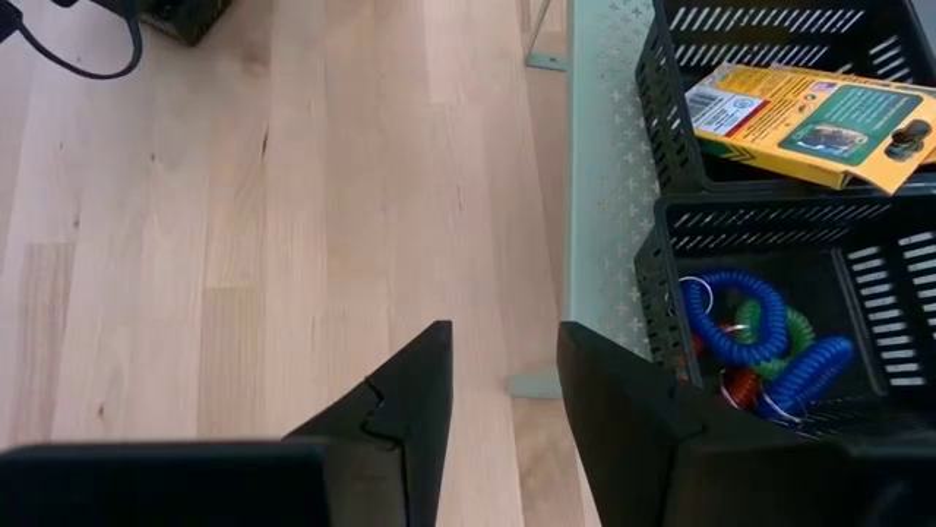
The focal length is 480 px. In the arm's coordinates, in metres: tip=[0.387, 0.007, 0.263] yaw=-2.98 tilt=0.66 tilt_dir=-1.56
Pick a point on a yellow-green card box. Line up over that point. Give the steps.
Yellow-green card box: pixel (805, 107)
Going straight down, the gripper lands at: (440, 387)
Offset right in the picture ≈ 0.172 m
Offset up in the picture ≈ 0.130 m
Picture right, in the arm's axes = (cos(yaw), sin(yaw)) = (cos(-2.98), sin(-2.98)) = (-0.987, -0.161)
Picture up, in the arm's axes = (-sin(yaw), cos(yaw)) = (0.161, -0.987)
Move = offset right · picture right + offset up · picture up = 0.172 · (-0.987, -0.161) + 0.130 · (0.161, -0.987) = (-0.149, -0.156) m
Goal = tip + move = (0.387, 0.007) + (-0.149, -0.156) = (0.238, -0.149) m
Distance to move = √((-0.149)² + (-0.156)²) = 0.216 m
Lined up to begin with (within 0.02 m)? 0.216 ≥ 0.02, so no
